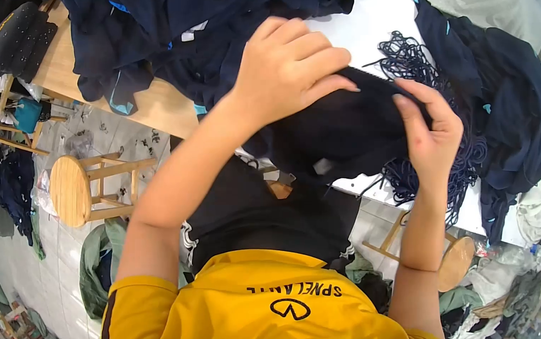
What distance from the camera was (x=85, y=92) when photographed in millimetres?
395

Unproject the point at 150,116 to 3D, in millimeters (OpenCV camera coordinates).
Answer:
(-284, -123, 455)

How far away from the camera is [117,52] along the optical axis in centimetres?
33.9

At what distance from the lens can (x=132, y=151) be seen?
46.28 inches

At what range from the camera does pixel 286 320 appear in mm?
215

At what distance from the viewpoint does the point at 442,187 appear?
0.198 metres

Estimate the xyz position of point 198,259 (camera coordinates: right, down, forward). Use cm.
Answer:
(-14.3, 18.3, 40.1)

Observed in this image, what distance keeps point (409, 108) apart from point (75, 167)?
973mm

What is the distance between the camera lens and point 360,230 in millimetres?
1292

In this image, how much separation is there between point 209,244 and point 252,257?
118 millimetres

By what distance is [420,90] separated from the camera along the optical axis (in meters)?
0.160

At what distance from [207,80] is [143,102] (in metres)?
0.190

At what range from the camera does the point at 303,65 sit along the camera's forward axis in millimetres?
163

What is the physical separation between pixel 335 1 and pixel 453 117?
398mm

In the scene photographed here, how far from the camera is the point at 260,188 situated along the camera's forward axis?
57.1 centimetres

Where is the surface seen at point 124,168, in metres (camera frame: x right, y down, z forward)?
(-0.719, 0.004, 0.914)
